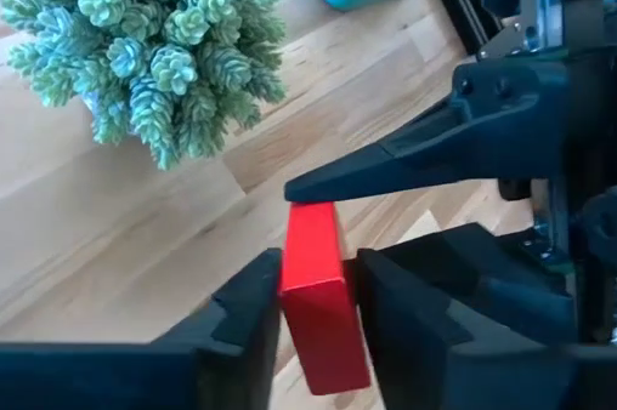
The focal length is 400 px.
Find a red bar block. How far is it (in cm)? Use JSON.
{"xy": [317, 301], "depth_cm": 8.6}
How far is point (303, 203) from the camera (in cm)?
13.0
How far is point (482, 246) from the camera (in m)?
0.15
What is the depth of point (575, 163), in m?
0.12
